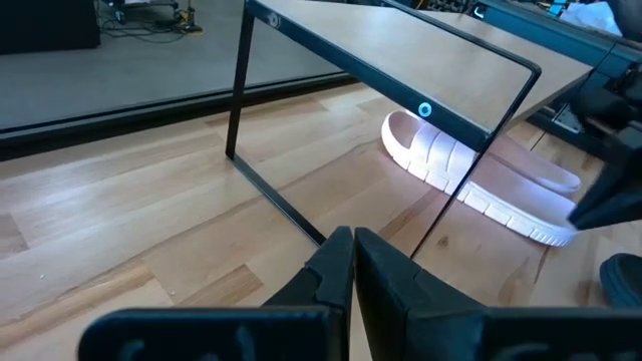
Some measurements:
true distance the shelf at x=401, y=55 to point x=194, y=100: 26.5 cm
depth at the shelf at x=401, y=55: 24.5 cm
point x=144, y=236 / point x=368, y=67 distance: 20.6 cm
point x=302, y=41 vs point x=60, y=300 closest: point x=60, y=300
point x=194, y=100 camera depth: 39.6 cm
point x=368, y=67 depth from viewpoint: 21.6 cm
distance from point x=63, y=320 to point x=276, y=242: 14.2 cm
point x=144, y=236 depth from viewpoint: 24.7 cm
